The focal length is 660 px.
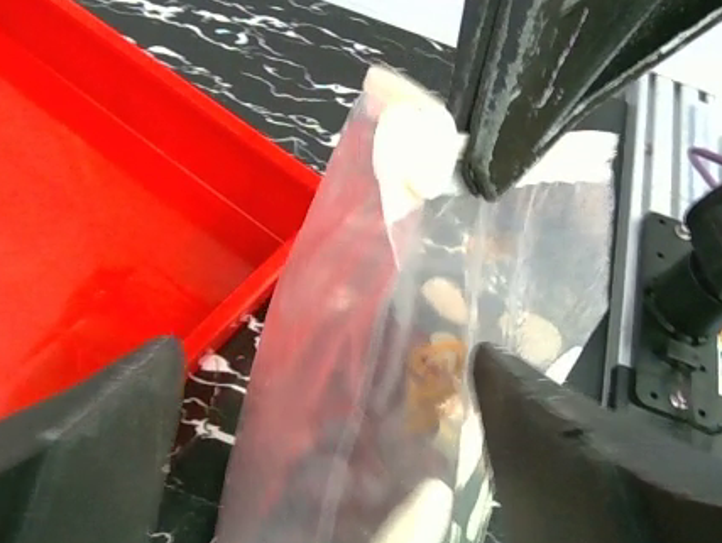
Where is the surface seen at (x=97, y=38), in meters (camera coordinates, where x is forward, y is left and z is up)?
(0.500, 0.204, 0.180)

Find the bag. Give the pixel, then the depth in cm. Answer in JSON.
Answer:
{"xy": [367, 438], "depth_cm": 13.9}

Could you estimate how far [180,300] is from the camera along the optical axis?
478 mm

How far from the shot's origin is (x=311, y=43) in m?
0.660

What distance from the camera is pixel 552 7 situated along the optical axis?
0.117 metres

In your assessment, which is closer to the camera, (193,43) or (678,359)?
(678,359)

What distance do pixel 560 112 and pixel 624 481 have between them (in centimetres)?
7.9

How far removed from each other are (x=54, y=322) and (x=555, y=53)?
1.367ft

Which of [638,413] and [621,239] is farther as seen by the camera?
[621,239]

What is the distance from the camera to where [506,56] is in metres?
0.120

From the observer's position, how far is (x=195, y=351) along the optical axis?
38.1 centimetres

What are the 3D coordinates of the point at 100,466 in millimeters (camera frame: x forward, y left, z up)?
(84, 34, -25)

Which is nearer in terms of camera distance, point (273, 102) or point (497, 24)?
point (497, 24)

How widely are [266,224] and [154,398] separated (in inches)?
16.50

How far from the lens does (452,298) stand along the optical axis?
0.134 metres

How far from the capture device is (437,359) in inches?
5.35

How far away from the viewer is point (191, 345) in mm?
383

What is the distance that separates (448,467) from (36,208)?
0.448 m
